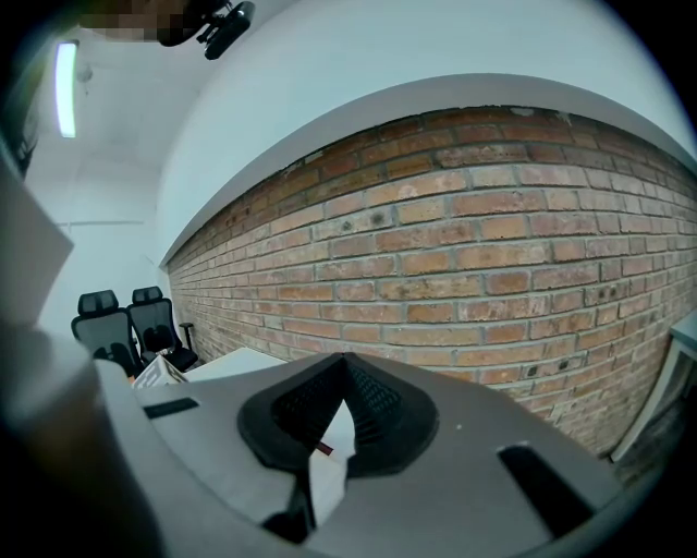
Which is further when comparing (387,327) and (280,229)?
(280,229)

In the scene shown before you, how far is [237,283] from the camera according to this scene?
0.68 metres

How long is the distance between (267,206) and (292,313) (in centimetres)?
39.6

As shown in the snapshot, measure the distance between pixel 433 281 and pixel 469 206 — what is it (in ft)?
0.60

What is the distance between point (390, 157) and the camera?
34.7cm

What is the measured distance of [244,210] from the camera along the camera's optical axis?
1.984 feet

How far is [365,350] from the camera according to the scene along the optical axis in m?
0.43

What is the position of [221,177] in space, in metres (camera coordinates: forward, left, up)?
(0.422, 0.429, 0.332)

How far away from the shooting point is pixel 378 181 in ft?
1.21

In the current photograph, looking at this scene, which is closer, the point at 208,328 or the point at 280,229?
the point at 280,229

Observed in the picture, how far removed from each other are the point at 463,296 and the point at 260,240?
0.66 m

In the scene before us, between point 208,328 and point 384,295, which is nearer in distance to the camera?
point 384,295

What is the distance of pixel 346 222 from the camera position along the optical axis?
41.8 centimetres

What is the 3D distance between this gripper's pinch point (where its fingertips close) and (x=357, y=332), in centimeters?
34.8

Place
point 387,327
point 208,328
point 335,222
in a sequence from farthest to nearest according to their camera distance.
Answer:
point 208,328 > point 335,222 > point 387,327

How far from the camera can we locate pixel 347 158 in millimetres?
392

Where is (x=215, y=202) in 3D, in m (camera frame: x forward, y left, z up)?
(0.529, 0.547, 0.301)

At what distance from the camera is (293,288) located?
0.52 meters

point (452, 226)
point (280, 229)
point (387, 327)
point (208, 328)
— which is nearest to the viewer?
point (452, 226)

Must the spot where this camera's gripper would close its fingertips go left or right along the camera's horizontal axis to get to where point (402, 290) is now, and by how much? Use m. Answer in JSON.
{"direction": "right", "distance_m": 0.132}

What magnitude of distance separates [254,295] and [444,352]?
0.69 m

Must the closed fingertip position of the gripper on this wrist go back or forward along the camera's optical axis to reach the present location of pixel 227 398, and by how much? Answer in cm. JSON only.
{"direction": "back", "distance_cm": 6.0}

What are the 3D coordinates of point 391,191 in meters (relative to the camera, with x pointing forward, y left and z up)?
(0.359, -0.100, 0.201)

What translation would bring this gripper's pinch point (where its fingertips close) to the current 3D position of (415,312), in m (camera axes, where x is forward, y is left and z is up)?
(0.260, -0.162, -0.033)

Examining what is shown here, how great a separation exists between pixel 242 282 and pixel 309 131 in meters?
0.64

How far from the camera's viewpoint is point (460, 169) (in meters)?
0.29

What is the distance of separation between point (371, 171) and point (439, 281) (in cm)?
31.2
